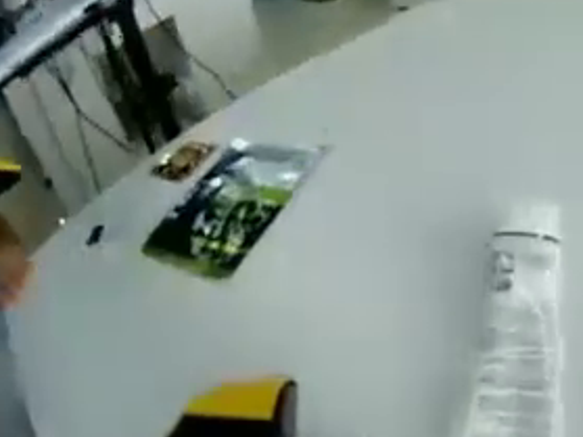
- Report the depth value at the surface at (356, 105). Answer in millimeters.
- 438 millimeters
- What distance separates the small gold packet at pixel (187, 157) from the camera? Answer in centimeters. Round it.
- 46 centimeters
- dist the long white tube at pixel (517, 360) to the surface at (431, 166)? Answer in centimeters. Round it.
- 19 centimeters
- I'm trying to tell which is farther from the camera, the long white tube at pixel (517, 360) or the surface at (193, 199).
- the surface at (193, 199)
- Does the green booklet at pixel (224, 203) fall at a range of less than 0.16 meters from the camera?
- no
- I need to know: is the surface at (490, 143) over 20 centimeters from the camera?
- yes
